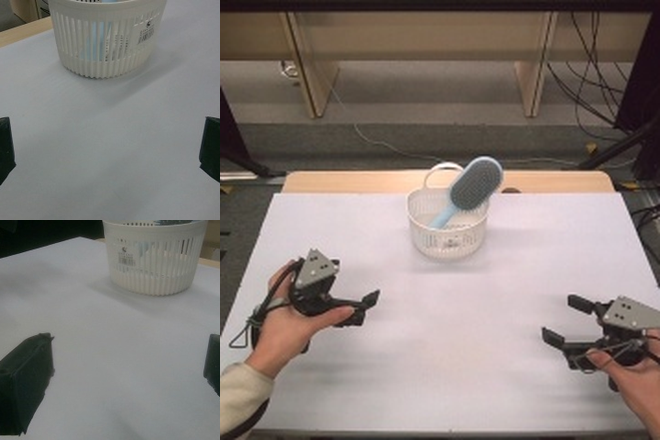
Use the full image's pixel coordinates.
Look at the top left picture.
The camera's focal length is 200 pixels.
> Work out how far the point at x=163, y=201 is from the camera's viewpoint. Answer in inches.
6.7 in
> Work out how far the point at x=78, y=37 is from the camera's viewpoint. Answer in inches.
8.9 in
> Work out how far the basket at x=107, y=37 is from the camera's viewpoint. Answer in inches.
8.6 in
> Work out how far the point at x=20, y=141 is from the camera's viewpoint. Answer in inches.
7.7 in
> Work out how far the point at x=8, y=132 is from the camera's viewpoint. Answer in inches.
3.3 in
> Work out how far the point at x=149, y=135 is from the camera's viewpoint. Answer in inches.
8.5 in
